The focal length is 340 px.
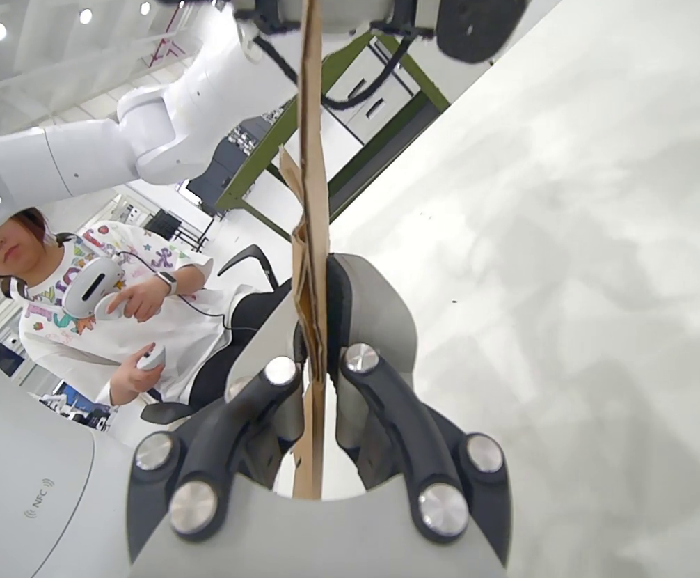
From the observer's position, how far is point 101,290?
732 millimetres

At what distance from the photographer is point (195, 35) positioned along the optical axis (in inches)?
212.78

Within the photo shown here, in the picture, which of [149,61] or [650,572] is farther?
[149,61]

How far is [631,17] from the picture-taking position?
28.8 centimetres

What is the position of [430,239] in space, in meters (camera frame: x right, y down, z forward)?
(0.091, -0.059, 0.380)

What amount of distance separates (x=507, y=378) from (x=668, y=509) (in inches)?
4.27

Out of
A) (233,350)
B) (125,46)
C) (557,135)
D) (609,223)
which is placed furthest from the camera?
(125,46)

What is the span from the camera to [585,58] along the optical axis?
0.314m

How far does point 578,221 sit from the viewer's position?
25.4cm

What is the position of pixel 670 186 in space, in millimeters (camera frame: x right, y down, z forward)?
(216, -69, 211)

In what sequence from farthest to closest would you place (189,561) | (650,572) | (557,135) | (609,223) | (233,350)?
(233,350) → (557,135) → (609,223) → (650,572) → (189,561)

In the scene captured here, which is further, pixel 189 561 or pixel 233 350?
pixel 233 350

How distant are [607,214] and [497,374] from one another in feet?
0.467

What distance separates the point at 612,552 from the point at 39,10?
6.032 meters

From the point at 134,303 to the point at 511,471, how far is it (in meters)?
0.768

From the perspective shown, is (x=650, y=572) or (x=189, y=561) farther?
(x=650, y=572)

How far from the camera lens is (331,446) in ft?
1.131

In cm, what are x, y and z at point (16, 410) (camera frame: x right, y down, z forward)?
(-35.7, 13.1, 32.2)

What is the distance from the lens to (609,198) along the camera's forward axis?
24.2cm

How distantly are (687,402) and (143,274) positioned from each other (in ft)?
3.086

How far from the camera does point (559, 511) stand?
0.576 ft

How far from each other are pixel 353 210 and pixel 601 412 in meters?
0.463

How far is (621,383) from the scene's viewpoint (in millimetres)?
184
